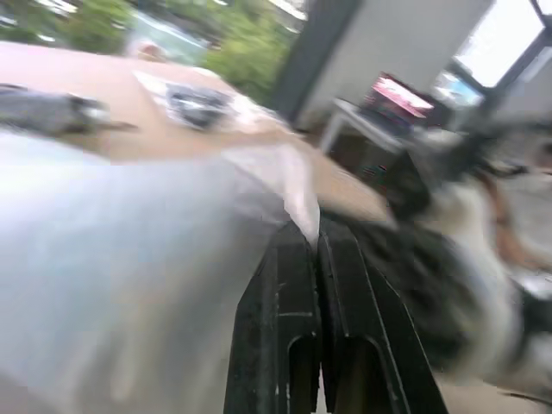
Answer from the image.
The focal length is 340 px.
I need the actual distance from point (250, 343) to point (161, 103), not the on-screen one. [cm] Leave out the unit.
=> 51.4
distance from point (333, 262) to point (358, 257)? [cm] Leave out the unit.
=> 0.6
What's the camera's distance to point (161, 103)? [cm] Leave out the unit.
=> 51.0
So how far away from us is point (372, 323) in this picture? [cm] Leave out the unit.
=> 6.0
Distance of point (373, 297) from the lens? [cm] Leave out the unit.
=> 6.5
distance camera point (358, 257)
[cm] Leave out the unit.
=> 7.3
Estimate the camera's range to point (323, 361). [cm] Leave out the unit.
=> 6.3
